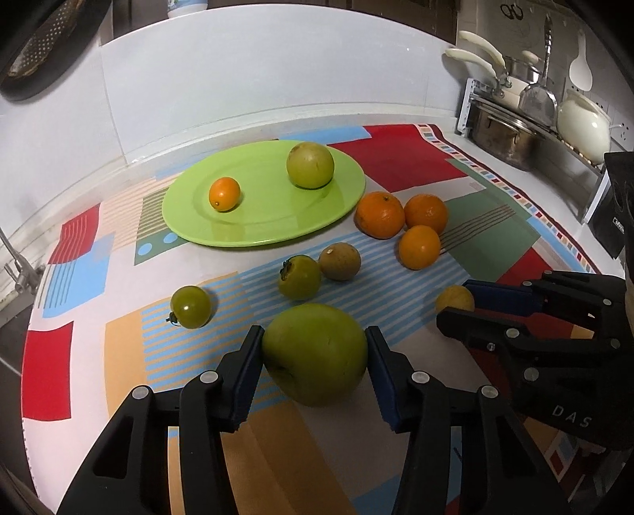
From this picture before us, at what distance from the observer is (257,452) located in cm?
9.8

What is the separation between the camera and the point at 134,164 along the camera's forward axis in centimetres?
25.5

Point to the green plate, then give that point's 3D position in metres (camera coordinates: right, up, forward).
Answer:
[258, 230], at (-0.045, 0.031, 0.189)

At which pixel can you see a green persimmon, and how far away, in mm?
(299, 276), 148 mm

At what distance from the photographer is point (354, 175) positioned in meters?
0.242

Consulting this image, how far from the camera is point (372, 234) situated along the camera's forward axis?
7.65 inches

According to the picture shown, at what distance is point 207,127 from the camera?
0.286m

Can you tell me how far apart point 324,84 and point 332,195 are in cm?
24.6

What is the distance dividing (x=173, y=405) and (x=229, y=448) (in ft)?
0.198

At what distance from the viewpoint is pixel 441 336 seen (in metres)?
0.142

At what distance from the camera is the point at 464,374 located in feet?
0.401

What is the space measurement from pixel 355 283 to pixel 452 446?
128mm

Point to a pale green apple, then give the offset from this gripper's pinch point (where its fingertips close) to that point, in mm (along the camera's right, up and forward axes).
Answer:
(310, 164), offset (-3, 134, 88)

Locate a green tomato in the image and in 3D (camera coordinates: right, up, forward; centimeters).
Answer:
[191,306], at (-7.5, -2.3, 13.4)

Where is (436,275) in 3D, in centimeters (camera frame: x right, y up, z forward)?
(9.6, -0.5, 17.5)

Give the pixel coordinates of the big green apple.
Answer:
(315, 353)

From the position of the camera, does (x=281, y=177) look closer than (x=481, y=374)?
No

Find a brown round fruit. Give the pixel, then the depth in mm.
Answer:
[340, 262], 159 mm

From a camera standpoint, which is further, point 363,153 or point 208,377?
point 363,153

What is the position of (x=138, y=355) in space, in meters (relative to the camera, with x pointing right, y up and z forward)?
(-0.122, -0.060, 0.128)

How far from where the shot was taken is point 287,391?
98mm

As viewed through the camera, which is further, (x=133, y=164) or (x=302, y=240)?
(x=133, y=164)

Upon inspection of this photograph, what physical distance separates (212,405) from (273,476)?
6.6cm
